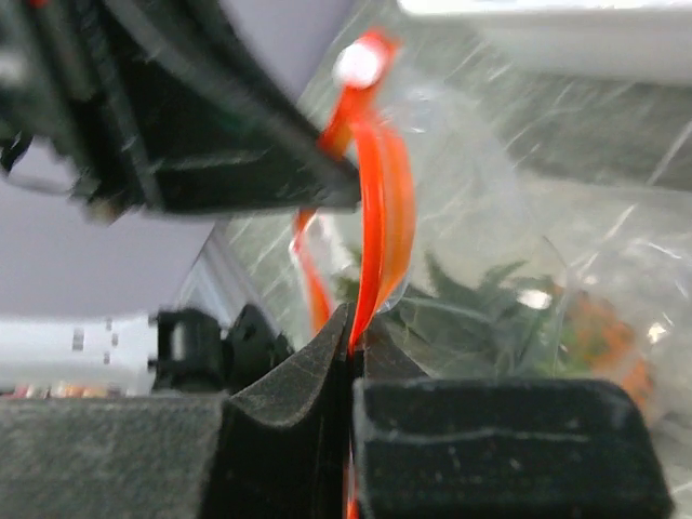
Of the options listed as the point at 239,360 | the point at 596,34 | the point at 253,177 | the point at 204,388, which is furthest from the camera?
the point at 239,360

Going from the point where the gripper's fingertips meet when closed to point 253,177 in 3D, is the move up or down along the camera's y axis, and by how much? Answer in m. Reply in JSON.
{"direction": "up", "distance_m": 0.049}

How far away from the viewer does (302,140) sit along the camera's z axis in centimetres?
17.1

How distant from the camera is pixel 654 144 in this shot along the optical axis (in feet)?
1.070

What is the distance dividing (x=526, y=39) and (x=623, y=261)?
7.08 inches

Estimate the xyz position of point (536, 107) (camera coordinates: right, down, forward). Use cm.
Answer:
(17.0, -13.5, 40.6)

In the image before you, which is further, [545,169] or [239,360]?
[239,360]

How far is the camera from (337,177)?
0.175m

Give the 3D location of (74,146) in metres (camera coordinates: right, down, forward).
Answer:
(-0.096, -0.040, 0.170)

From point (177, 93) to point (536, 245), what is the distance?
0.299 meters

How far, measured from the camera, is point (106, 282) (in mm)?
740

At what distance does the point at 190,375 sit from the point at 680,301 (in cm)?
42.1

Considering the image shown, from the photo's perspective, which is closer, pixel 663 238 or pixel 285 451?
pixel 285 451

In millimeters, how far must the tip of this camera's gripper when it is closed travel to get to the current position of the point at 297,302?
436

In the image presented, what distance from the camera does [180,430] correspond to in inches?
1.33

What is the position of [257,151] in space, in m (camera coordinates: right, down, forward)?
(-0.032, -0.040, 0.176)

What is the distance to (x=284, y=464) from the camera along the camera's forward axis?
2.05 inches

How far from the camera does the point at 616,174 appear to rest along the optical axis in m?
0.341

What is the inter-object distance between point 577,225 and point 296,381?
0.328 metres

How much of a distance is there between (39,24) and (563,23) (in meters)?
0.286

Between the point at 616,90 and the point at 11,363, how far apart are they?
0.542 meters

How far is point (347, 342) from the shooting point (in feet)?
0.377

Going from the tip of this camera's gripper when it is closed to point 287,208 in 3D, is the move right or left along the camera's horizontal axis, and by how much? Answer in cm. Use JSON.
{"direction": "left", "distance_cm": 2.7}

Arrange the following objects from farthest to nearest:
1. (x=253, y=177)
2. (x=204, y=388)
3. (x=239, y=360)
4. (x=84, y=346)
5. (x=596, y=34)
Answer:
(x=239, y=360), (x=204, y=388), (x=84, y=346), (x=596, y=34), (x=253, y=177)

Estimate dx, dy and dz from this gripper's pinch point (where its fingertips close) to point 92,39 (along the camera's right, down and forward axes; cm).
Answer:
(-8.4, -8.8, 0.3)

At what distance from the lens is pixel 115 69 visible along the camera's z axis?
15.9cm

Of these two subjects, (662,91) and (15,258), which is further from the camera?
(15,258)
